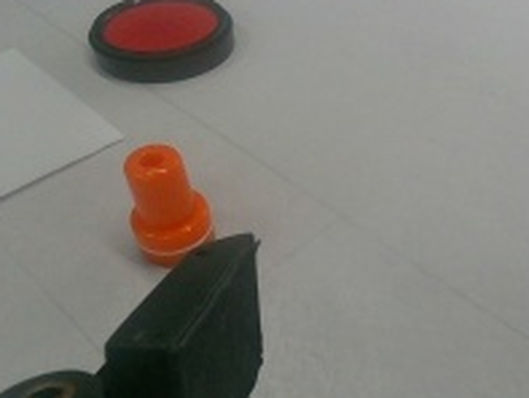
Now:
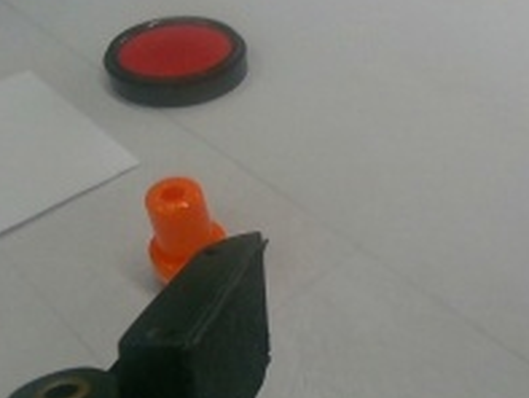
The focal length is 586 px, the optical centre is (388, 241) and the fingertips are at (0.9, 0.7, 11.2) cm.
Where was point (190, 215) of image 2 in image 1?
[169, 182]
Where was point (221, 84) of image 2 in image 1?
[208, 60]
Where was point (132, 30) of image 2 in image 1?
[118, 7]
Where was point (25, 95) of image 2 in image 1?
[10, 72]
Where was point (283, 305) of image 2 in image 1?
[271, 276]
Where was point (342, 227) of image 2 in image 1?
[329, 199]
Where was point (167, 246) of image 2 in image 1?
[149, 216]
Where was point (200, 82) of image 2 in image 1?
[185, 57]
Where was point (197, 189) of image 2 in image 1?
[177, 157]
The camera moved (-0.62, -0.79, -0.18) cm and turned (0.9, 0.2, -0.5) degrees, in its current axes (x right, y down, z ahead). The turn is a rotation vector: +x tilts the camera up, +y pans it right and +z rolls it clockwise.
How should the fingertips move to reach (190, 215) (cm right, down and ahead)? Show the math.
Match in image 1: (169, 182)
Lens distortion: small
With the camera's turn undone = (169, 182) rotated by (-0.9, -0.2, 0.5) degrees = (167, 189)
Parallax in y = 189 − 215 = -26 px
Pixels from centre = 189 − 241 = -52 px
Depth = (focal length × move down − pixels from centre × move ahead) ÷ parallax = (586 × (-0.79) − (-52) × (-0.18)) ÷ (-26) = (-462.94 − 9.36) ÷ (-26) = -472.3 ÷ (-26) = 18.2 cm
Right of the camera = (x − centre x) × depth ÷ focal length = (190 − 388) × 18.2 ÷ 586 = -6.1 cm
Down from the camera = (y − centre y) × depth ÷ focal length = (215 − 241) × 18.2 ÷ 586 = -0.8 cm
Offset = (right, down, depth) − fingertips = (-6.1, -0.8, 18.2) − (0.9, 0.7, 11.2) = (-7.0, -1.5, 7.0) cm
Is that point where the fingertips would close? no
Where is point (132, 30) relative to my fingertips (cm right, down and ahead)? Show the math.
Match in image 1: (118, 7)
Lens distortion: small, but there's too little parallax to triangulate reliably
Depth by eye ≈ 30.4 cm
Right of the camera = (x − centre x) × depth ÷ focal length = (132 − 388) × 30.4 ÷ 586 = -13.3 cm
Down from the camera = (y − centre y) × depth ÷ focal length = (30 − 241) × 30.4 ÷ 586 = -10.9 cm
Offset = (right, down, depth) − fingertips = (-13.3, -10.9, 30.4) − (0.9, 0.7, 11.2) = (-14.2, -11.6, 19.2) cm
Is that point where the fingertips would close? no
